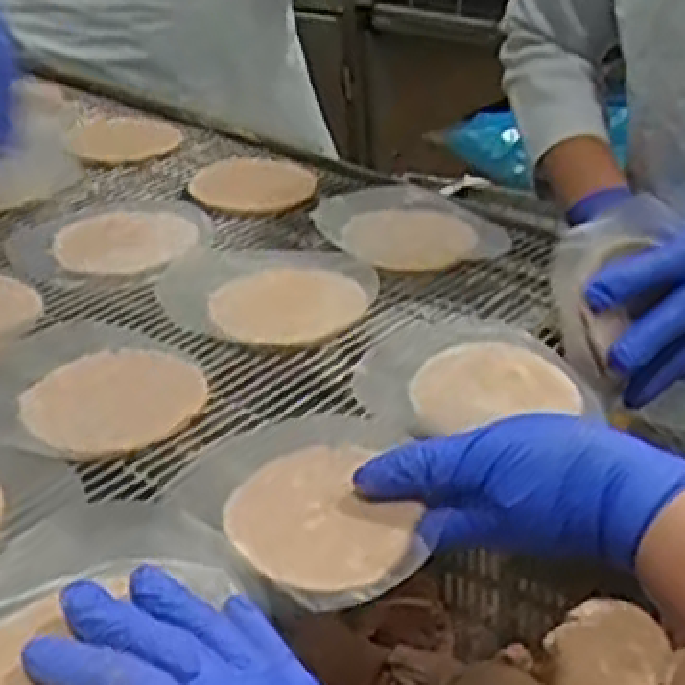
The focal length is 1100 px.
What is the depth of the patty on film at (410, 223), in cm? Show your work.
Edge pixels: (316, 228), (505, 229)
Physical size ≈ 12.0 cm
Size in the image = √((505 − 316)² + (229 − 228)²) = 189 px
Depth = focal length × physical size / size in the image = 1100 × 12.0 / 189 = 69.8 cm
